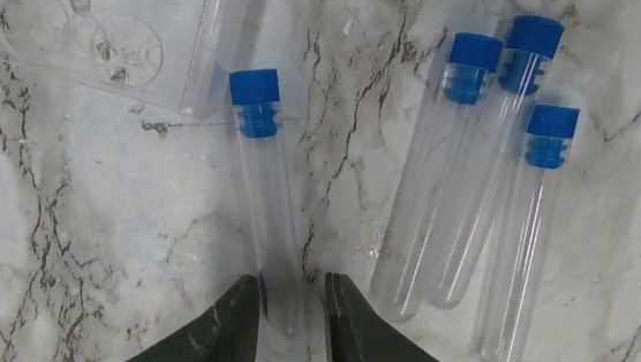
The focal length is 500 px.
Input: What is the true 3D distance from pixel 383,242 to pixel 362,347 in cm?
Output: 6.6
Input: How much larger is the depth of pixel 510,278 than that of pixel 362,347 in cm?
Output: 7.0
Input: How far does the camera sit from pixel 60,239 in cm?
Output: 14.3
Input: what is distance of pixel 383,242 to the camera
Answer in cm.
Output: 15.1
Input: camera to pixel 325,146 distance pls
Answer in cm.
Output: 14.4
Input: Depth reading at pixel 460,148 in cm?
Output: 14.7
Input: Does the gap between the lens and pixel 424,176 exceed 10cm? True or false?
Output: True.
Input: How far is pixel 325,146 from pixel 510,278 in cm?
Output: 7.2
